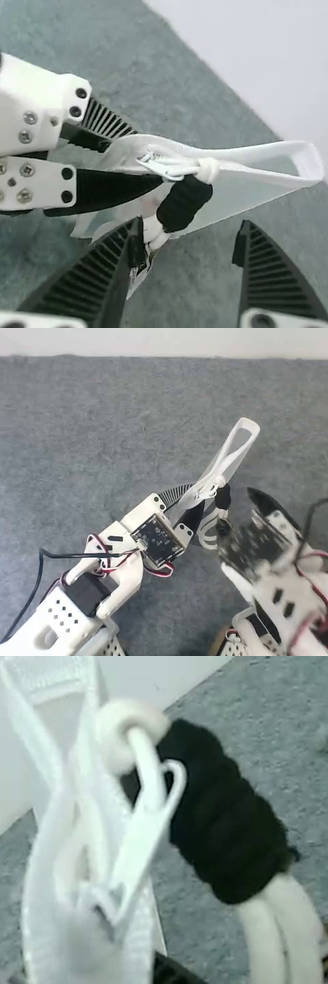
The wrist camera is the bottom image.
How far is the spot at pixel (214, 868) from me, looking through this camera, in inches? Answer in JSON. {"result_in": 4.7}
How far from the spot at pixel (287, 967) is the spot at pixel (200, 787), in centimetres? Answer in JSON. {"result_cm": 4.1}
